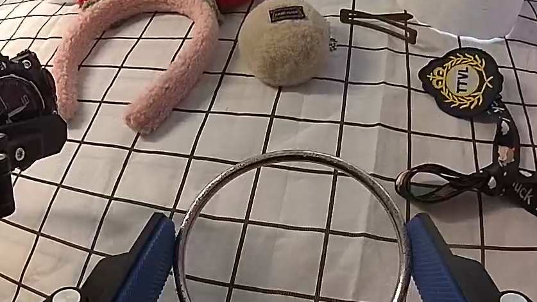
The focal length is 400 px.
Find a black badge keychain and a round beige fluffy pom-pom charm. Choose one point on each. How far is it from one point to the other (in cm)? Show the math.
Black badge keychain: at (464, 80), depth ≈ 26.1 cm
Round beige fluffy pom-pom charm: at (285, 39), depth ≈ 26.0 cm
Gap across the image ≈ 13.0 cm
Depth gap = 26.1 - 26.0 = 0.1 cm
Straight-line distance = sqrt(gap across the image^2 + depth gap^2) = sqrt(13.0^2 + 0.1^2) = 13.0 cm
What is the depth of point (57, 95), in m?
0.27
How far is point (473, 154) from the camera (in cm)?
24.0
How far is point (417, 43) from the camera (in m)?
0.31
